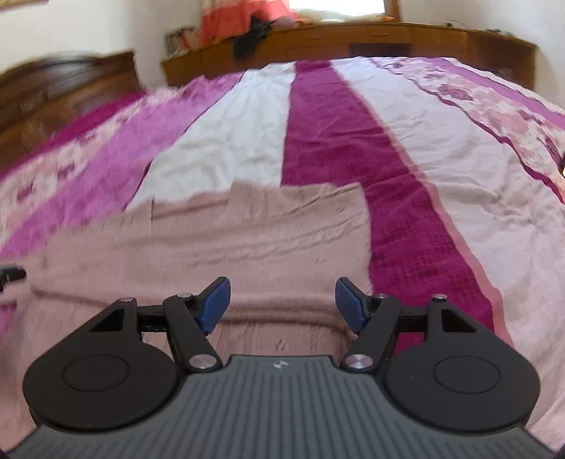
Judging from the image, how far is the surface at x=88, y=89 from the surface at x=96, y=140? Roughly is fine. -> 74cm
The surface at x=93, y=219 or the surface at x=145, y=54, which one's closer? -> The surface at x=93, y=219
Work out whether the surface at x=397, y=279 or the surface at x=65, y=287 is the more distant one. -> The surface at x=65, y=287
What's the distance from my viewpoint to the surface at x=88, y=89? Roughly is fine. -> 113cm
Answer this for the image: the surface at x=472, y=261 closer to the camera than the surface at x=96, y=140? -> Yes
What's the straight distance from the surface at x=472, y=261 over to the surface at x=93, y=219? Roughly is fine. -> 56cm
